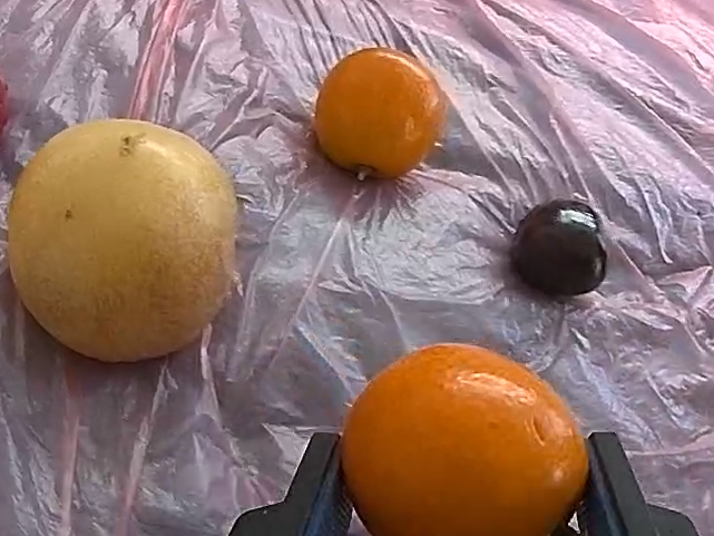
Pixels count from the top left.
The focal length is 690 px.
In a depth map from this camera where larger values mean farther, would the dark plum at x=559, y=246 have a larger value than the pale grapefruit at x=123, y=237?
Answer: yes
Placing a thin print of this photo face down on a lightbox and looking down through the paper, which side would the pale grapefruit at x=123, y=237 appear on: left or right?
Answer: right
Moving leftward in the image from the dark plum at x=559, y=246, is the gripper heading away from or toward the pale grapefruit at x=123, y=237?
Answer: toward
